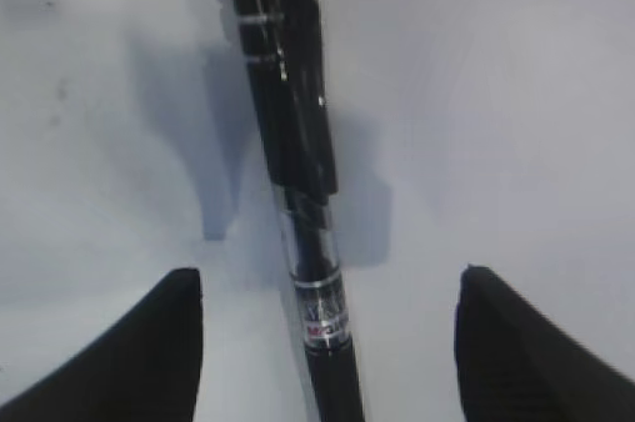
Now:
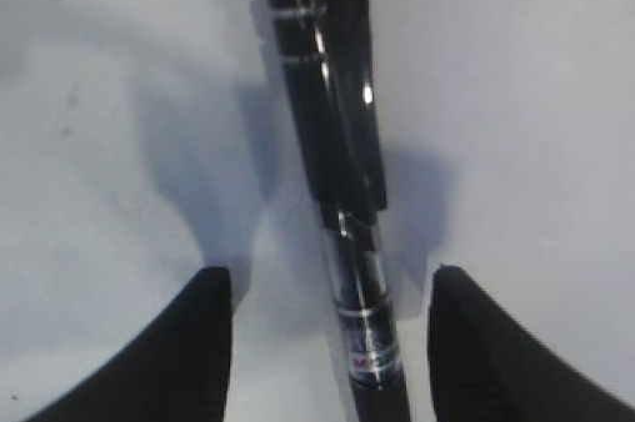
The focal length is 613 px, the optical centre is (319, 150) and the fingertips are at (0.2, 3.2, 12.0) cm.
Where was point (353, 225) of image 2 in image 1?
[307, 205]
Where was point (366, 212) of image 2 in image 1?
[319, 195]
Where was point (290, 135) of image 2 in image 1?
[253, 128]
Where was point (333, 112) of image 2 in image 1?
[290, 108]
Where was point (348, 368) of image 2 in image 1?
[302, 336]
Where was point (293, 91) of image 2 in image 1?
[255, 88]
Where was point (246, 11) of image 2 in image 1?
[216, 18]
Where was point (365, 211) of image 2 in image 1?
[318, 194]
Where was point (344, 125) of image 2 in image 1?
[299, 119]
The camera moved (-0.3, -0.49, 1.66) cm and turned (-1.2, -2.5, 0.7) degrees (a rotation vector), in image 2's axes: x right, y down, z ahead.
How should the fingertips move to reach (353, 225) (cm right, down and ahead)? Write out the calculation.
Match in image 1: (307, 205)
Lens distortion: small
With the camera's turn undone = (307, 205) rotated by (1.2, 2.5, -0.7) degrees = (334, 192)
Shift in y = 192 − 225 = -33 px
Pixels from centre = 192 − 150 = 42 px
Depth = (focal length × move down − pixels from centre × move ahead) / shift = (613 × (-0.49) − 42 × 1.66) / (-33) = (-300.37 − 69.72) / (-33) = -370.09 / (-33) = 11.2 cm
Right of the camera = (x − centre x) × depth / focal length = (353 − 319) × 11.2 / 613 = 0.6 cm
Down from the camera = (y − centre y) × depth / focal length = (225 − 150) × 11.2 / 613 = 1.4 cm
Offset = (right, down, depth) − fingertips = (0.6, 1.4, 11.2) − (0.2, 3.2, 12.0) = (0.4, -1.8, -0.8) cm
Between the fingers? no
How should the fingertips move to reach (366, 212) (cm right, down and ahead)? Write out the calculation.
Match in image 1: (319, 195)
Lens distortion: small
With the camera's turn undone = (319, 195) rotated by (1.2, 2.5, -0.7) degrees = (346, 182)
Shift in y = 182 − 212 = -30 px
Pixels from centre = 182 − 150 = 32 px
Depth = (focal length × move down − pixels from centre × move ahead) / shift = (613 × (-0.49) − 32 × 1.66) / (-30) = (-300.37 − 53.12) / (-30) = -353.49 / (-30) = 11.8 cm
Right of the camera = (x − centre x) × depth / focal length = (366 − 319) × 11.8 / 613 = 0.9 cm
Down from the camera = (y − centre y) × depth / focal length = (212 − 150) × 11.8 / 613 = 1.2 cm
Offset = (right, down, depth) − fingertips = (0.9, 1.2, 11.8) − (0.2, 3.2, 12.0) = (0.7, -2.0, -0.2) cm
Between the fingers? no
